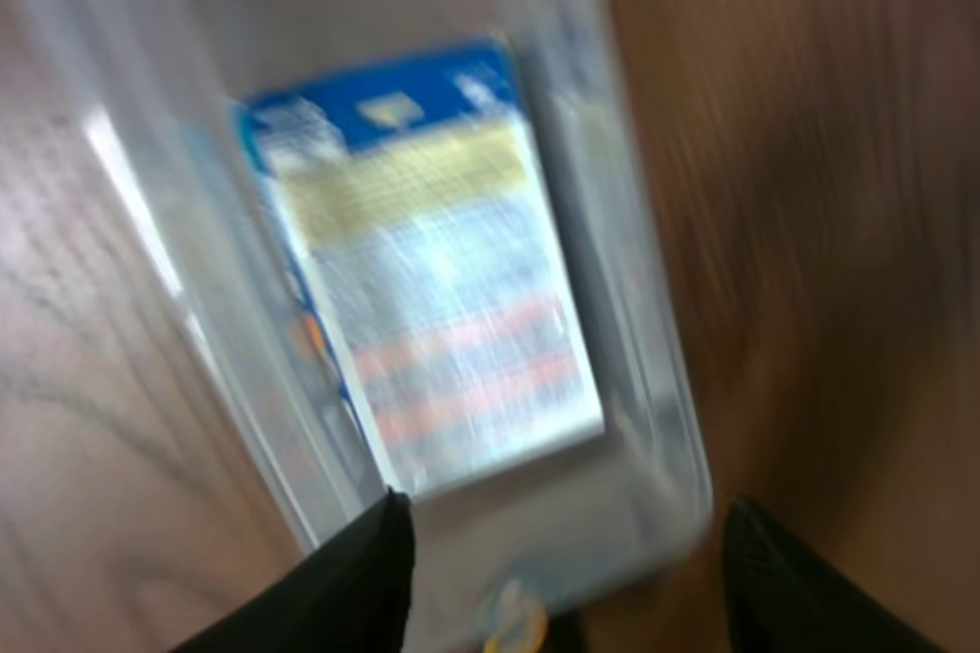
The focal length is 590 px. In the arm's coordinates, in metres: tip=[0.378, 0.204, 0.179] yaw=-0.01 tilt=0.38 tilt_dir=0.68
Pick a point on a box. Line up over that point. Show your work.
Box: at (438, 272)
Going straight down, the gripper lands at: (458, 338)
Offset right in the picture ≈ -0.006 m
Offset up in the picture ≈ 0.028 m
Picture right, in the arm's axes = (cos(yaw), sin(yaw)) = (cos(-0.01), sin(-0.01)) = (1.000, -0.010)
Picture up, in the arm's axes = (-sin(yaw), cos(yaw)) = (0.010, 1.000)
Move = offset right * picture right + offset up * picture up = -0.006 * (1.000, -0.010) + 0.028 * (0.010, 1.000) = (-0.006, 0.028) m
Goal = tip + move = (0.378, 0.204) + (-0.006, 0.028) = (0.372, 0.232) m
Distance to move = sqrt((-0.006)^2 + 0.028^2) = 0.029 m
Lined up before moving (within 0.02 m)? 0.029 >= 0.02, so no
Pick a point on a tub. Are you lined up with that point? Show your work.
Tub: at (656, 427)
Going straight down, the gripper lands at: (458, 338)
Offset right in the picture ≈ 0.107 m
Offset up in the picture ≈ -0.061 m
Picture right, in the arm's axes = (cos(yaw), sin(yaw)) = (cos(-0.01), sin(-0.01)) = (1.000, -0.010)
Picture up, in the arm's axes = (-sin(yaw), cos(yaw)) = (0.010, 1.000)
Move = offset right * picture right + offset up * picture up = 0.107 * (1.000, -0.010) + (-0.061) * (0.010, 1.000) = (0.106, -0.062) m
Goal = tip + move = (0.378, 0.204) + (0.106, -0.062) = (0.484, 0.142) m
Distance to move = sqrt(0.106^2 + (-0.062)^2) = 0.123 m
Lined up (within 0.02 m)? 0.123 >= 0.02, so no
